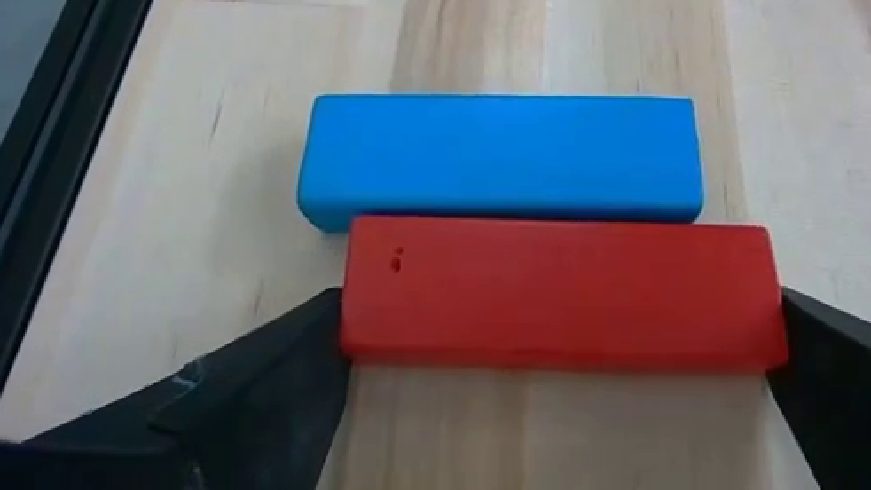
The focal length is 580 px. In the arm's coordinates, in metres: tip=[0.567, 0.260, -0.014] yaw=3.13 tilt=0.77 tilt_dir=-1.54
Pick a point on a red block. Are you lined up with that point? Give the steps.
Red block: pixel (559, 295)
Going straight down, the gripper lands at: (571, 317)
Error right in the picture ≈ -0.003 m
Error up in the picture ≈ -0.001 m
Picture right, in the arm's axes = (cos(yaw), sin(yaw)) = (cos(3.13), sin(3.13)) = (-1.000, 0.012)
Picture up, in the arm's axes = (-sin(yaw), cos(yaw)) = (-0.012, -1.000)
Move = error right × picture right + error up × picture up = -0.003 × (-1.000, 0.012) + (-0.001) × (-0.012, -1.000) = (0.003, 0.001) m
Goal = tip + move = (0.567, 0.260) + (0.003, 0.001) = (0.570, 0.261) m
Length of the move = √(0.003² + 0.001²) = 0.003 m
Lined up (within 0.02 m)? 0.003 < 0.02, so yes
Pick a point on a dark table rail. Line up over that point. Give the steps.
Dark table rail: pixel (55, 100)
Going straight down, the gripper lands at: (571, 317)
Error right in the picture ≈ -0.100 m
Error up in the picture ≈ 0.040 m
Picture right, in the arm's axes = (cos(yaw), sin(yaw)) = (cos(3.13), sin(3.13)) = (-1.000, 0.012)
Picture up, in the arm's axes = (-sin(yaw), cos(yaw)) = (-0.012, -1.000)
Move = error right × picture right + error up × picture up = -0.100 × (-1.000, 0.012) + 0.040 × (-0.012, -1.000) = (0.100, -0.041) m
Goal = tip + move = (0.567, 0.260) + (0.100, -0.041) = (0.667, 0.219) m
Length of the move = √(0.100² + (-0.041)²) = 0.108 m
Lined up to begin with (within 0.02 m)? 0.108 ≥ 0.02, so no
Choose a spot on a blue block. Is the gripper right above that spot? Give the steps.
Blue block: pixel (499, 162)
Going straight down, the gripper lands at: (571, 317)
Error right in the picture ≈ -0.012 m
Error up in the picture ≈ 0.021 m
Picture right, in the arm's axes = (cos(yaw), sin(yaw)) = (cos(3.13), sin(3.13)) = (-1.000, 0.012)
Picture up, in the arm's axes = (-sin(yaw), cos(yaw)) = (-0.012, -1.000)
Move = error right × picture right + error up × picture up = -0.012 × (-1.000, 0.012) + 0.021 × (-0.012, -1.000) = (0.012, -0.021) m
Goal = tip + move = (0.567, 0.260) + (0.012, -0.021) = (0.579, 0.239) m
Length of the move = √(0.012² + (-0.021)²) = 0.024 m
Lined up (within 0.02 m)? 0.024 ≥ 0.02, so no
